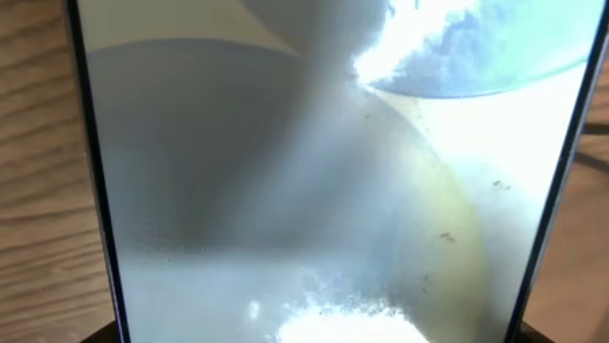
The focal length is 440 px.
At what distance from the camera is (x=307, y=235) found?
0.075 metres

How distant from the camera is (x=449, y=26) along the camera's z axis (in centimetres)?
6.4

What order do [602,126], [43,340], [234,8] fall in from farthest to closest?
1. [602,126]
2. [43,340]
3. [234,8]

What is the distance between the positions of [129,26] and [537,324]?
30.8cm

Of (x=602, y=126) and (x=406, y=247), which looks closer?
(x=406, y=247)

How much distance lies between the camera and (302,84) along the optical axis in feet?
0.218

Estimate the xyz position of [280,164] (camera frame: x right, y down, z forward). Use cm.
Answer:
(-0.4, -0.1, 7.1)

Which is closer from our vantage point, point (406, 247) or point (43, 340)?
point (406, 247)

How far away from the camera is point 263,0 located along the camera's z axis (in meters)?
0.063

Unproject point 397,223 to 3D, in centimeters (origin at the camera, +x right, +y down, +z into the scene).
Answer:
(1.6, 0.9, 7.4)

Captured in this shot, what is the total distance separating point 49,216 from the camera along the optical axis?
6.48 inches

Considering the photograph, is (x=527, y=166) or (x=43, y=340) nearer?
(x=527, y=166)

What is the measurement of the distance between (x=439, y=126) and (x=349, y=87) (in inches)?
0.60

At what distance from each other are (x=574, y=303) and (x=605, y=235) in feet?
0.175

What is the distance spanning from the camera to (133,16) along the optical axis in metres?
0.063

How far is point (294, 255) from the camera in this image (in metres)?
0.076

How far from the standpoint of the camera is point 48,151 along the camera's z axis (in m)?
0.154

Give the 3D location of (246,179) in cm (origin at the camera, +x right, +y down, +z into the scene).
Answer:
(-0.9, 0.1, 7.1)

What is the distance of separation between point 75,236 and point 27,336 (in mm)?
56

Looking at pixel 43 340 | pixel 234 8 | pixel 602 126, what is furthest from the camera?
pixel 602 126

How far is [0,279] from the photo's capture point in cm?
17.1

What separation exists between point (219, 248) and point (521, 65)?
0.183 ft

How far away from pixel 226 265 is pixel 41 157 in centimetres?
11.4
